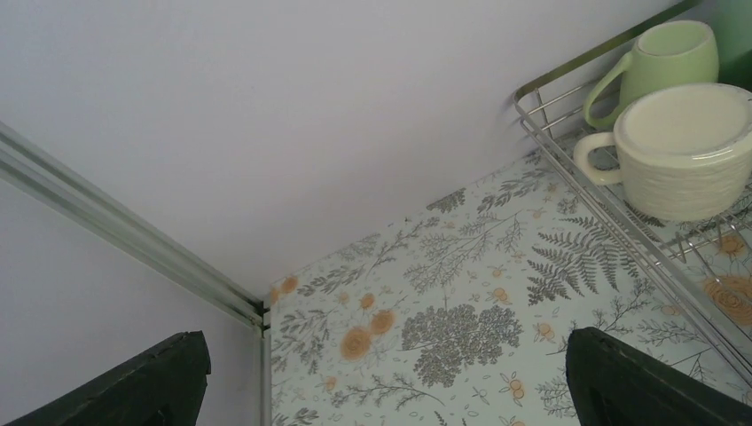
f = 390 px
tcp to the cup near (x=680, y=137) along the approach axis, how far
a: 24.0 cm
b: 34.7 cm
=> a: 24.0 cm
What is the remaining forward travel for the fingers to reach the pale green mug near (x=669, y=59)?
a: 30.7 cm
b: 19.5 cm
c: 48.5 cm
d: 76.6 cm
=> a: 30.7 cm
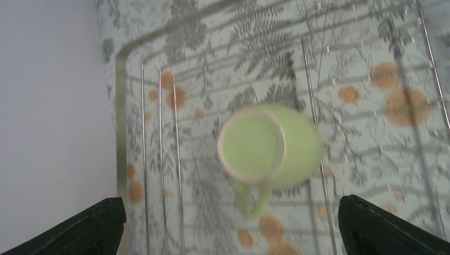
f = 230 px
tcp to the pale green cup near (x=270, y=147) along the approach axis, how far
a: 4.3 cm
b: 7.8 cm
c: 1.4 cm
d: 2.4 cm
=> b: 7.8 cm
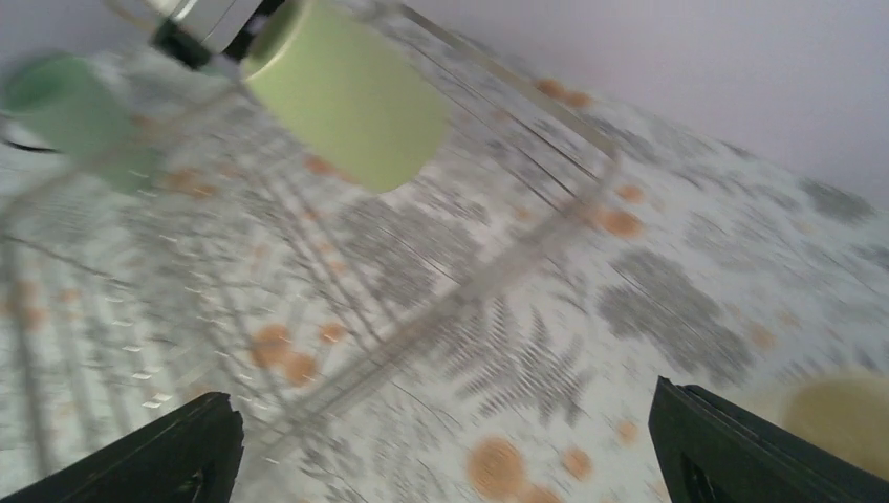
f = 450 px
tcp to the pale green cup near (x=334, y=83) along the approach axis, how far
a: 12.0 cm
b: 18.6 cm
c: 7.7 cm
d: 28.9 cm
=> b: 18.6 cm
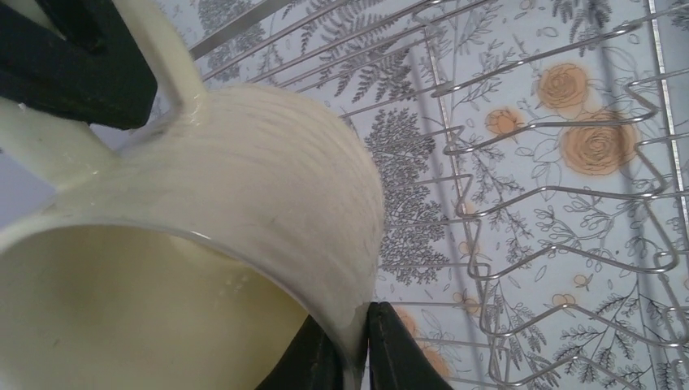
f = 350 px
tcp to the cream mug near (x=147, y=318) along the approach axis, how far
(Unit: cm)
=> 2.1 cm
